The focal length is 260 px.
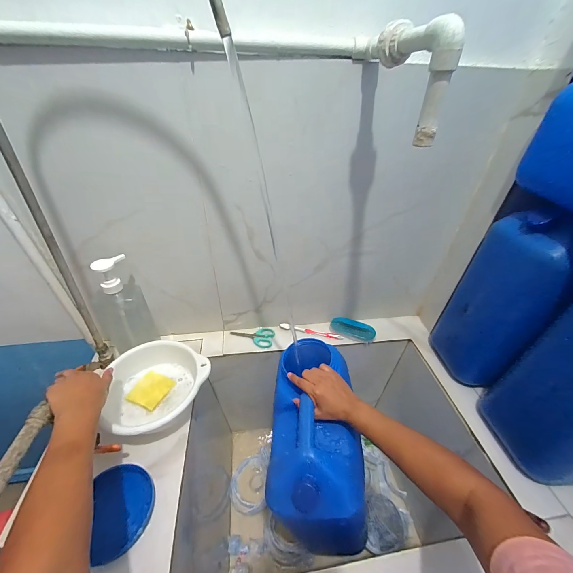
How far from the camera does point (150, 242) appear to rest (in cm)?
58.0

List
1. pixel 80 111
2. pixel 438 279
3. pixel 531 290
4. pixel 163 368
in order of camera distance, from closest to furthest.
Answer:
pixel 80 111
pixel 531 290
pixel 163 368
pixel 438 279

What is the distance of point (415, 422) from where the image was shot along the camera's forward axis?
0.793m

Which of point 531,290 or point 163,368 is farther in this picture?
point 163,368

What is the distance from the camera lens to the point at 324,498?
41.9 centimetres

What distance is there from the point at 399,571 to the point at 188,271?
670 millimetres

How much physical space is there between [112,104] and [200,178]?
165 millimetres

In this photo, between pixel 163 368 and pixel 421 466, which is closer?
pixel 421 466

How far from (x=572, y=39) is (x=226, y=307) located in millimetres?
805

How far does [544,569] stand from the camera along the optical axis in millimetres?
222

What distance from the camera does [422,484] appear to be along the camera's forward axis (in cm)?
36.7

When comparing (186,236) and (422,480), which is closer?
(422,480)

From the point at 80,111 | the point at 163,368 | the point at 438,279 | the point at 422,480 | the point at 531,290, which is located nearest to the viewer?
the point at 422,480

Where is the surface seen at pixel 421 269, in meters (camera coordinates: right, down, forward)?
(0.373, -0.046, 0.728)

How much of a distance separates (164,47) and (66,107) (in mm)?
182

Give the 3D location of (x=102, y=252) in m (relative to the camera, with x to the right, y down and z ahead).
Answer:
(-0.391, -0.072, 0.561)

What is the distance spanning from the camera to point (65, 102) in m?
0.410

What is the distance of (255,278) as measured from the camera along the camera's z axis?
2.171 ft

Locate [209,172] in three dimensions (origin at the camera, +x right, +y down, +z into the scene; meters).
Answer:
(-0.148, -0.217, 0.502)

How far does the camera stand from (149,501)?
45.5 centimetres

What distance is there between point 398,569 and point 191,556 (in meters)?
0.358

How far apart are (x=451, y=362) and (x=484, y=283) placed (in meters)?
0.225

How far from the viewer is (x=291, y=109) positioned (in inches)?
17.90
